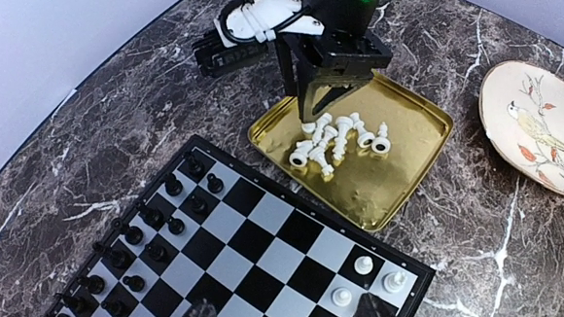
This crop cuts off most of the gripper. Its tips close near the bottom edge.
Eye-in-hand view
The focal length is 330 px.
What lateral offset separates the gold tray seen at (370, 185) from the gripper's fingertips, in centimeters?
8.8 cm to the right
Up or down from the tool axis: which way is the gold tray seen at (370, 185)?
Down
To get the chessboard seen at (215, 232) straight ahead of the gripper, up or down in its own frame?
Down
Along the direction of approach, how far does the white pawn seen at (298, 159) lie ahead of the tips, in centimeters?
24.4 cm
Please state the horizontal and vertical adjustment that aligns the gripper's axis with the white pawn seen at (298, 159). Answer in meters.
0.015 m to the right; 0.075 m down
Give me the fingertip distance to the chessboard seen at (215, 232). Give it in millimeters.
215 mm
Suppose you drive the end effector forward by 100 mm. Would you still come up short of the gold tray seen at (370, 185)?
Yes
